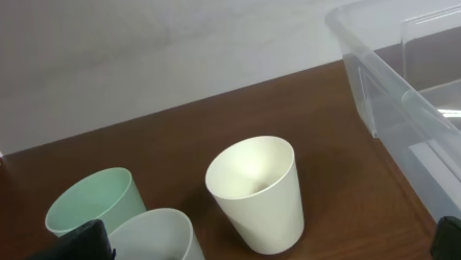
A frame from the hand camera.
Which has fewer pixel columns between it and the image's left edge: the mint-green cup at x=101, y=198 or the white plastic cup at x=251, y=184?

the mint-green cup

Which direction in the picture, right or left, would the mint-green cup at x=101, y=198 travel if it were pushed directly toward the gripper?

right

